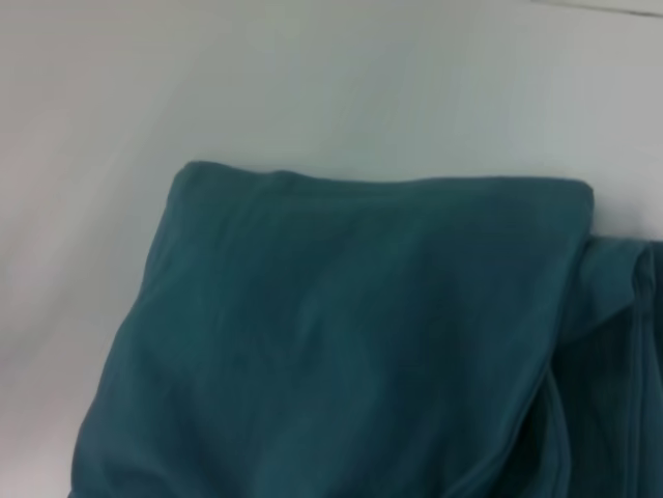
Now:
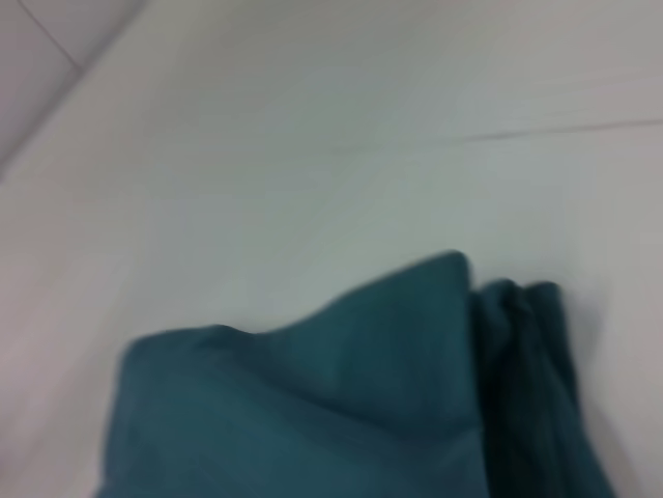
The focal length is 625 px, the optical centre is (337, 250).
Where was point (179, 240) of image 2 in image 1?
[214, 79]
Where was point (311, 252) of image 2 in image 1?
[393, 133]
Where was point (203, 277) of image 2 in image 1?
[251, 137]
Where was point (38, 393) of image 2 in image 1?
[48, 244]
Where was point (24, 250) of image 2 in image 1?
[1, 50]
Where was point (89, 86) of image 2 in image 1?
out of view
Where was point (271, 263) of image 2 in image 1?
[341, 136]
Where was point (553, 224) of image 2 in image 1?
out of view
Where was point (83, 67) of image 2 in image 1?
out of view
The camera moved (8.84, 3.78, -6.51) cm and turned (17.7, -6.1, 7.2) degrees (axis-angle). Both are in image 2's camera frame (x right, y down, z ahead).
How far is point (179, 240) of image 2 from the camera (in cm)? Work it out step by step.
In image 1: (214, 79)
Lens distortion: small
Corrected for the turn = (214, 79) rotated by (-17.7, 6.1, -7.2) degrees = (277, 289)
Disparity in x = 277 - 179 = 98 px
Pixels from centre = 277 - 337 = -60 px
Depth = (focal length × move right - pixels from centre × move ahead) / disparity = (625 × 8.84 - (-60) × (-6.51)) / 98 = (5525 - 390.6) / 98 = 5134.4 / 98 = 52.4 cm
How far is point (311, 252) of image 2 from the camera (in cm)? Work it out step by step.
In image 1: (393, 133)
Lens distortion: small
Corrected for the turn = (393, 133) rotated by (-17.7, 6.1, -7.2) degrees = (457, 317)
Disparity in x = 457 - 311 = 146 px
Pixels from centre = 457 - 337 = 120 px
Depth = (focal length × move right - pixels from centre × move ahead) / disparity = (625 × 8.84 - 120 × (-6.51)) / 146 = (5525 - (-781.2)) / 146 = 6306.2 / 146 = 43.2 cm
